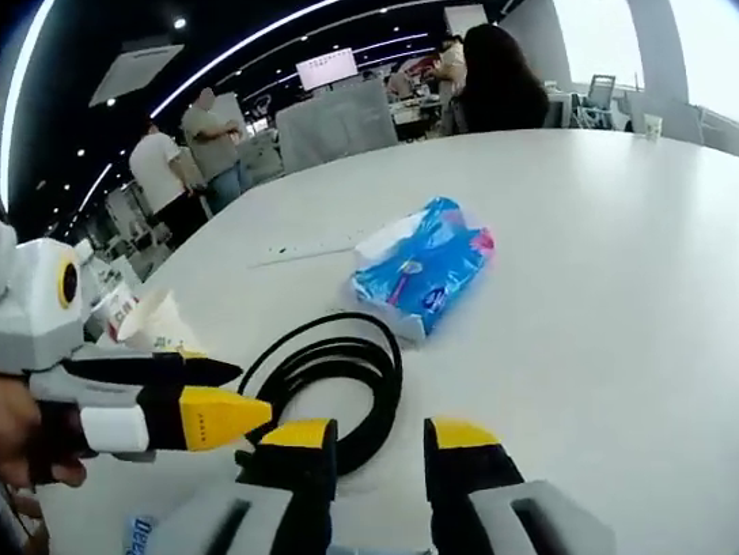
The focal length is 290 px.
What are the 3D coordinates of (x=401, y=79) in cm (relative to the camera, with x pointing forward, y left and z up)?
(377.1, -48.7, 315.3)

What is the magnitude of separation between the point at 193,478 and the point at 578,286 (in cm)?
35.2

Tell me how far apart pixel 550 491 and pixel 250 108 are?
15.623 feet

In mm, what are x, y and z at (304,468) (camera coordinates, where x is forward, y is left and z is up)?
(69, 19, -55)

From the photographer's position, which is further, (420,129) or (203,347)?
(420,129)

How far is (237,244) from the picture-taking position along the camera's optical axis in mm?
532

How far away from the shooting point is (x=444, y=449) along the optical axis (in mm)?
79

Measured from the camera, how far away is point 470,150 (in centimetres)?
61.8

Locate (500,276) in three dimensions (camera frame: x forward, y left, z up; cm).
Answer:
(23.9, -11.7, 0.2)

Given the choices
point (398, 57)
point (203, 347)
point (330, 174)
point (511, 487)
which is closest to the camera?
point (511, 487)

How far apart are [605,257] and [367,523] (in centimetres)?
29.7

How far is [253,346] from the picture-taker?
0.852ft

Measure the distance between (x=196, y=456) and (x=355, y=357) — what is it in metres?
0.16

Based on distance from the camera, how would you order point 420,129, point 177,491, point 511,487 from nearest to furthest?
point 511,487, point 177,491, point 420,129

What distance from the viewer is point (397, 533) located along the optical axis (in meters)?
0.10

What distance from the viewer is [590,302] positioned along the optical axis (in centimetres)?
18.2

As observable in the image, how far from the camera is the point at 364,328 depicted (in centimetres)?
23.5

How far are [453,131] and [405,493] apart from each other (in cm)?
115.4

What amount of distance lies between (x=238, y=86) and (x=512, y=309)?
18.832ft

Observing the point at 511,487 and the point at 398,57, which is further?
the point at 398,57

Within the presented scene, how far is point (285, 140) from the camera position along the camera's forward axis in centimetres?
106.9

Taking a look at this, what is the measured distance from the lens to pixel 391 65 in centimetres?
414.4

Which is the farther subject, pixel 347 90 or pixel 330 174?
pixel 347 90
